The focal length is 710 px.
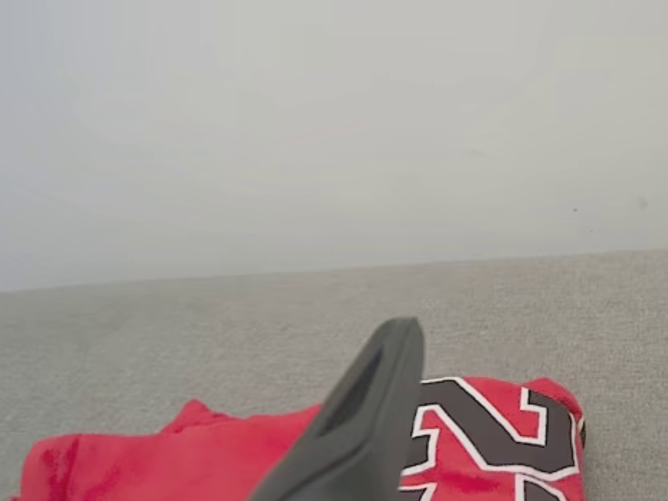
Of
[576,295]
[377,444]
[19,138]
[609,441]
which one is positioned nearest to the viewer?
[377,444]

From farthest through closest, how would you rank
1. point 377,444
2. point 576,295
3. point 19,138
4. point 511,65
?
point 19,138, point 511,65, point 576,295, point 377,444

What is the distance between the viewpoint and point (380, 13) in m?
0.637

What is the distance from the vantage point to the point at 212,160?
765 mm

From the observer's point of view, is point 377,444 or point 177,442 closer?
point 377,444

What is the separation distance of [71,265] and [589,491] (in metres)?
0.734

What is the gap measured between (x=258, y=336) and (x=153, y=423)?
0.082m

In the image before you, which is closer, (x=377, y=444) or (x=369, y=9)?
(x=377, y=444)

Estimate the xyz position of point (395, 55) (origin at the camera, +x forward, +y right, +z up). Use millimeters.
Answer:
(648, 55, 173)

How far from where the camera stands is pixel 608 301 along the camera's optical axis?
377mm

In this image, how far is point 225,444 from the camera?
29.4cm

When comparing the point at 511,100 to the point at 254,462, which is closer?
the point at 254,462

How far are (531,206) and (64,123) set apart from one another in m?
0.468

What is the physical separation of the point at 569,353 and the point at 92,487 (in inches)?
8.12

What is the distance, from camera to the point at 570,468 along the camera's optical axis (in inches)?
9.27

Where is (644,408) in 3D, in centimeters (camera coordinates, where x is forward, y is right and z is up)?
(28.3, 13.0, -6.8)

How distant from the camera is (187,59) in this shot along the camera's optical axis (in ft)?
2.388

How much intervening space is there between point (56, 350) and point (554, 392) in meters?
0.353

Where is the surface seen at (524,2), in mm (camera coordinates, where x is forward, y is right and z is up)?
(584, 156, 210)

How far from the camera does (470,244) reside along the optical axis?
69.3 centimetres

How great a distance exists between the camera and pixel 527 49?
59.8 cm

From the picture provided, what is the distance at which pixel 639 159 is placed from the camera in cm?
59.4

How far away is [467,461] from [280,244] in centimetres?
55.0
